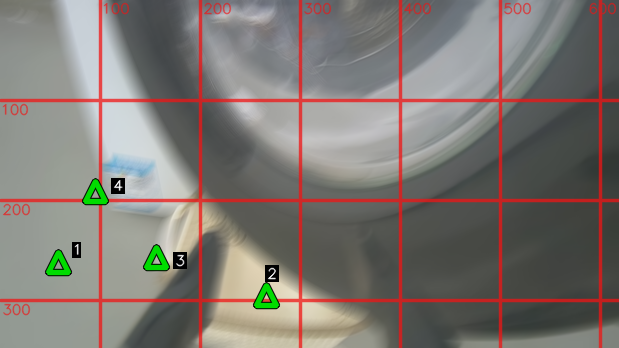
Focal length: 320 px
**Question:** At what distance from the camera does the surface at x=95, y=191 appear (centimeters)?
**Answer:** 56.8 centimeters.

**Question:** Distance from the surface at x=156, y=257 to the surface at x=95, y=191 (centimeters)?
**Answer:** 19.1 centimeters.

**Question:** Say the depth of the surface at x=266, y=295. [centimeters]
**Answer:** 51.1 centimeters.

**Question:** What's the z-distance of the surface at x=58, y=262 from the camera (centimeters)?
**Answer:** 46.0 centimeters.

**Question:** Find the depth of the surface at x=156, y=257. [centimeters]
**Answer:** 51.1 centimeters.

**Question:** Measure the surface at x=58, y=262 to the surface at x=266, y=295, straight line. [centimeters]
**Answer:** 32.8 centimeters.

